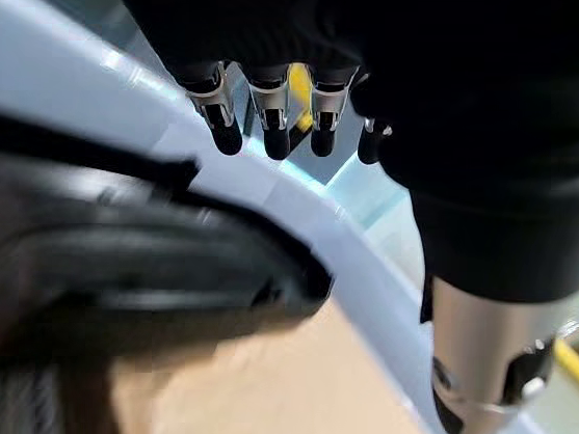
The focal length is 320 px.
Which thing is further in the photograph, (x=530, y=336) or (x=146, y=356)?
(x=146, y=356)

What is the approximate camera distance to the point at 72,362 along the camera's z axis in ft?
0.485

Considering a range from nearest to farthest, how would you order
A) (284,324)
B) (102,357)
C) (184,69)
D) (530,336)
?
(530,336) → (184,69) → (102,357) → (284,324)

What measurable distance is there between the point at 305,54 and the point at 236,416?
0.165 m

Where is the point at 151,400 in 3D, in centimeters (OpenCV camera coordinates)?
(-6.2, 8.3, 14.6)

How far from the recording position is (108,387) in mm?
142

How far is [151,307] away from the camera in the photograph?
0.546 feet

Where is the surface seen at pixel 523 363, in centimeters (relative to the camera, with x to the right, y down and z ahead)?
(4.9, 3.1, 6.7)

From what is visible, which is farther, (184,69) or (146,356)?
(146,356)

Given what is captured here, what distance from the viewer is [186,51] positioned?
0.081m

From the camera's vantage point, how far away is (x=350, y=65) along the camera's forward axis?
8.3cm

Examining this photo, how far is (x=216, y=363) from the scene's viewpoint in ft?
0.590

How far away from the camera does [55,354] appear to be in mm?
146

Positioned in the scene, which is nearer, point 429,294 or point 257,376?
point 429,294

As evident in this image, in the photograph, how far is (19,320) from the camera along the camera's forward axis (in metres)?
0.143

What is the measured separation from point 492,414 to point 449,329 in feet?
0.084

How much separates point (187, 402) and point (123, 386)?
0.099 ft

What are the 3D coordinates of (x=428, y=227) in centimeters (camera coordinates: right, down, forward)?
(2.8, 0.2, 6.4)

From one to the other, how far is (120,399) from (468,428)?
0.441 ft

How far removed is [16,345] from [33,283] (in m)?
0.030

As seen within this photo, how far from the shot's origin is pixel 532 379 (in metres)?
0.069

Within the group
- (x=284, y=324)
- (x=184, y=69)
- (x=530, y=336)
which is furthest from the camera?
(x=284, y=324)

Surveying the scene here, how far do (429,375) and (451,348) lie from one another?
0.993 feet
